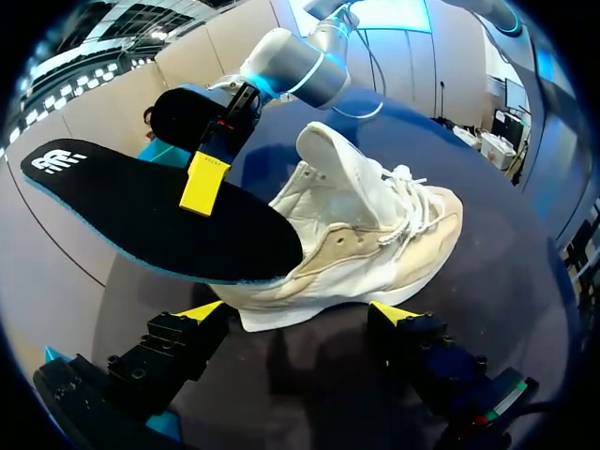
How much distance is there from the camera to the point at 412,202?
14.6cm

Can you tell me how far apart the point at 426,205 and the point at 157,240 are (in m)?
0.197

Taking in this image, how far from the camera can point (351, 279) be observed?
0.141m

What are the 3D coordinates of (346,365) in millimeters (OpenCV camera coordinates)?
(46, 128, 152)

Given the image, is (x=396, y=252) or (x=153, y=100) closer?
(x=396, y=252)

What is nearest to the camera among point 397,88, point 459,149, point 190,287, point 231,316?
point 231,316

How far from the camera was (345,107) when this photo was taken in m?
0.591

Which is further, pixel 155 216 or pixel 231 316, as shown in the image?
pixel 231 316

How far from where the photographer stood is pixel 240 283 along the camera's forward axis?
10.5 cm

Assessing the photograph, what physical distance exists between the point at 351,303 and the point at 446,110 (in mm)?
2751

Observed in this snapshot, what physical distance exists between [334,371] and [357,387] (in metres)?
0.029

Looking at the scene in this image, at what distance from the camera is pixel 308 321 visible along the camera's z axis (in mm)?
191

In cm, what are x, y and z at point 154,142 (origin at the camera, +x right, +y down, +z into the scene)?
(-55.6, -34.0, 56.1)

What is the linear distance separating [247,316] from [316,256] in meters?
0.115

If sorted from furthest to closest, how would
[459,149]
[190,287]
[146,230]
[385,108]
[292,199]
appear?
[385,108] → [459,149] → [190,287] → [292,199] → [146,230]

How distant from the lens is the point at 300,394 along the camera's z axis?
0.141 metres

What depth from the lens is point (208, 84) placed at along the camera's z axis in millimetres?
1713

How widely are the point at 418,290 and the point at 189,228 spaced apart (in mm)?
207

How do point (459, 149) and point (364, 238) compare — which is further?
point (459, 149)

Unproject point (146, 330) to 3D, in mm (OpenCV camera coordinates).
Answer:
(-242, 161, 217)

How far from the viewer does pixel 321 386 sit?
0.143 metres

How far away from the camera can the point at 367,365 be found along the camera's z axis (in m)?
0.146

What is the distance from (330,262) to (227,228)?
0.069 meters
